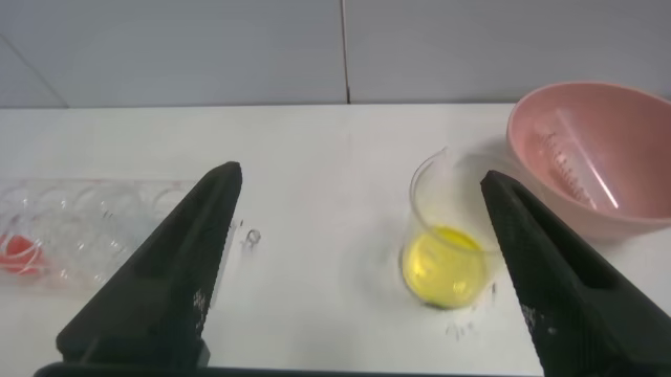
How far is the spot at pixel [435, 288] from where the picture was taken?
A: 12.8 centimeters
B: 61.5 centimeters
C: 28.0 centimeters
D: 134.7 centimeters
C
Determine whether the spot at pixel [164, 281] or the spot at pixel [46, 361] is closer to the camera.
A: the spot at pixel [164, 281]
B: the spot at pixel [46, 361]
A
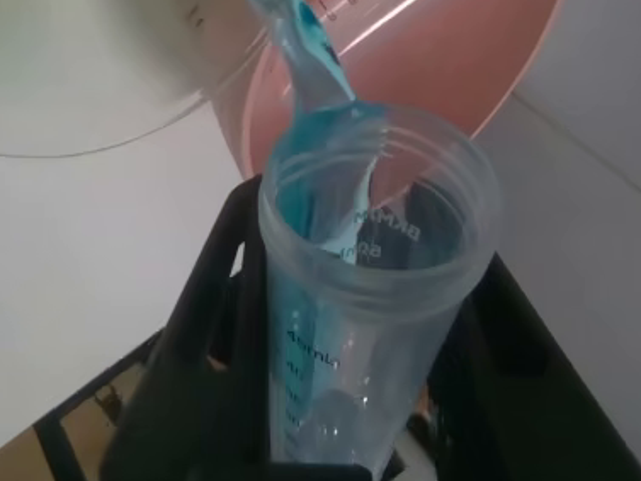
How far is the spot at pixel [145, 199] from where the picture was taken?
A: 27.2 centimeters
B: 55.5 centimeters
A
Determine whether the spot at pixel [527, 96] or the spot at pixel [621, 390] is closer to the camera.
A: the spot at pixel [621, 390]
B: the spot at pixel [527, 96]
B
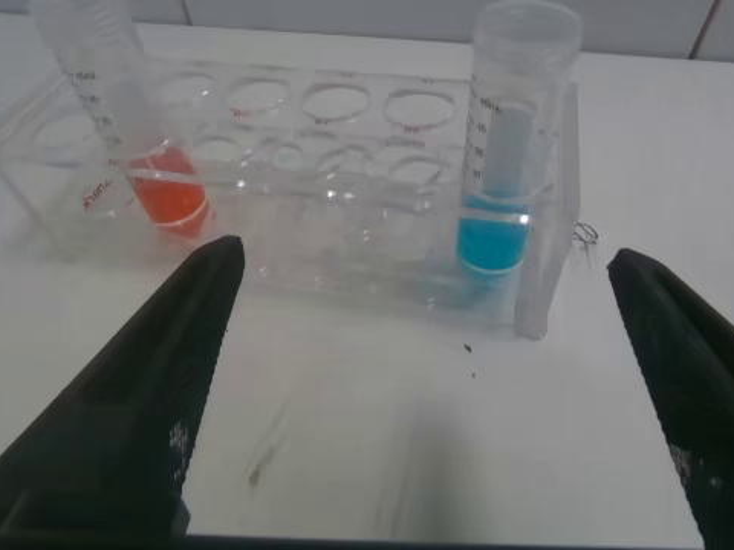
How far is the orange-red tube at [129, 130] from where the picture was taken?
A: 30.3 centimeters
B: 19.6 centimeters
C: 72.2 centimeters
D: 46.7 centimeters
B
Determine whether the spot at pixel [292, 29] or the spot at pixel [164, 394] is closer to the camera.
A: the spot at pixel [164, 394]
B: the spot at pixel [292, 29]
A
